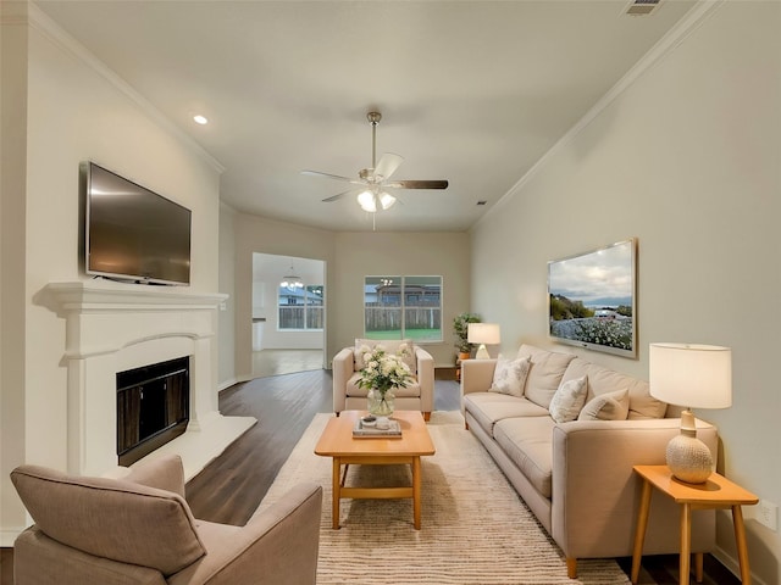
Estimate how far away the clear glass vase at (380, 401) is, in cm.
293.4
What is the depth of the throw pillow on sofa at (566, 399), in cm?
263.1
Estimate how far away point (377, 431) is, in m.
2.617
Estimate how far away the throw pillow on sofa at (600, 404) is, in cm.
218.9
